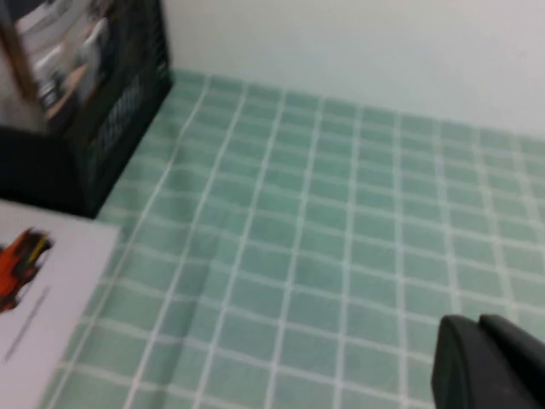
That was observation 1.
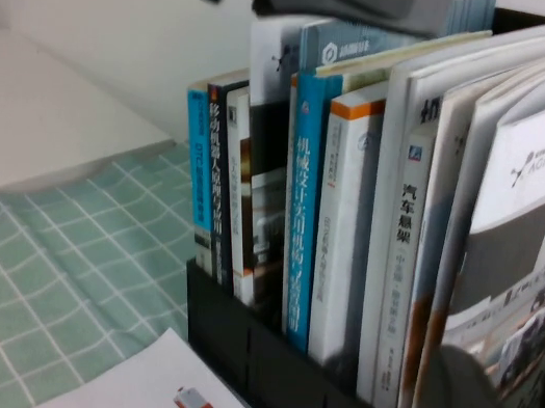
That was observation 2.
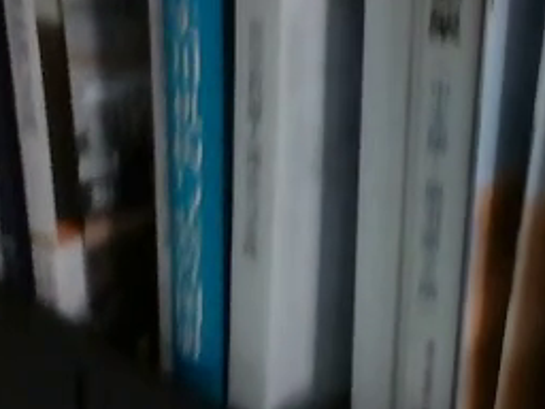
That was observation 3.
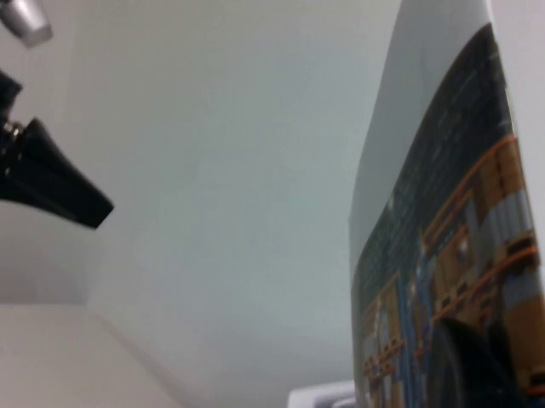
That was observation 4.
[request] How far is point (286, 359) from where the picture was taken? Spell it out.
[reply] Eighty centimetres
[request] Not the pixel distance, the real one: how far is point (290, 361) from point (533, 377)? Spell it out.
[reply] Seventy-three centimetres
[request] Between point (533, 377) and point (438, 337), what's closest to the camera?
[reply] Point (533, 377)
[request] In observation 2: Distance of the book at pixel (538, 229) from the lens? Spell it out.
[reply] Thirty-five centimetres
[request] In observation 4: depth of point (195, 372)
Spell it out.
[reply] Ninety-four centimetres
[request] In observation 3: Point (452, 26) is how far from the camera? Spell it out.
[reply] Twenty-nine centimetres
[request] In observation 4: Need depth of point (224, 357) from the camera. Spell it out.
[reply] Eighty-nine centimetres
